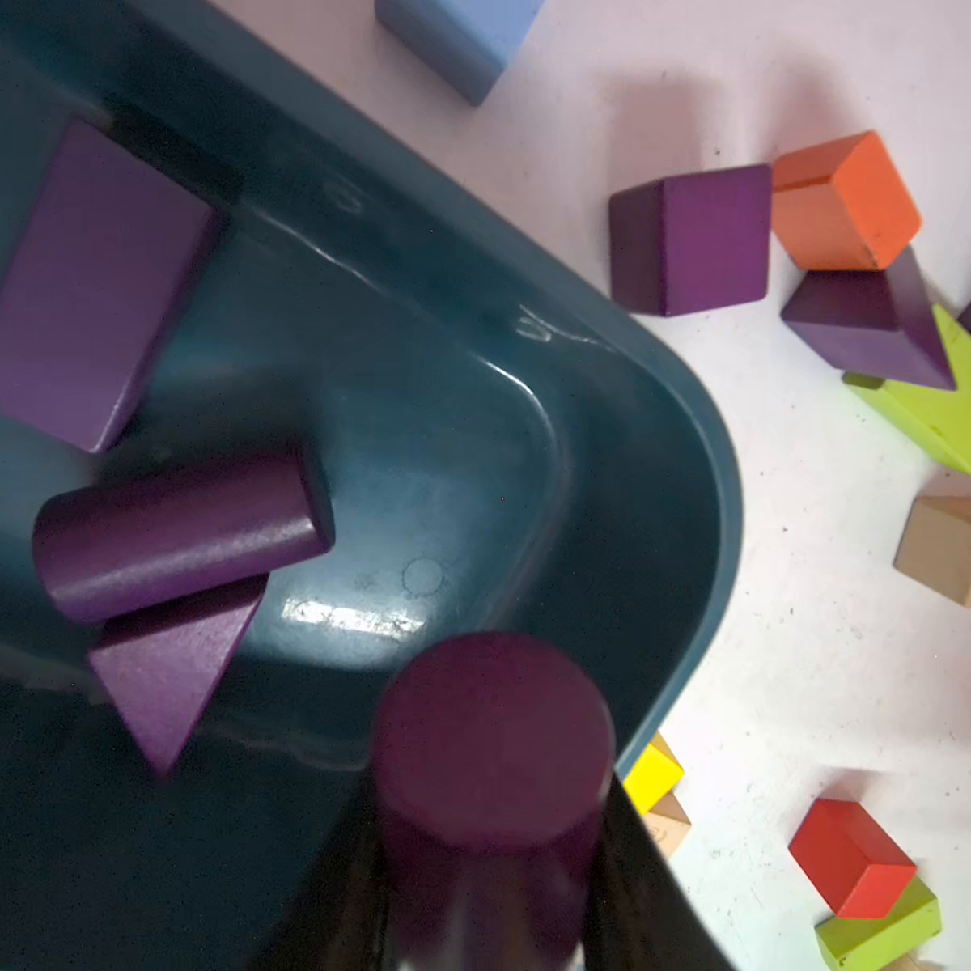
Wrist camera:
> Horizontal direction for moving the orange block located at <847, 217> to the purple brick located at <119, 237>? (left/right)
left
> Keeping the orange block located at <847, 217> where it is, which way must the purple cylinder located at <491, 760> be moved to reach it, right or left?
right
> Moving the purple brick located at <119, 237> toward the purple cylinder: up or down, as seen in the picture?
down
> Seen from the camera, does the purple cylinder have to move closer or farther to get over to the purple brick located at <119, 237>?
farther
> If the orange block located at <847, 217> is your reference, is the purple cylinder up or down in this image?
down
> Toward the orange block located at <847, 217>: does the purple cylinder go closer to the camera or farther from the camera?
farther
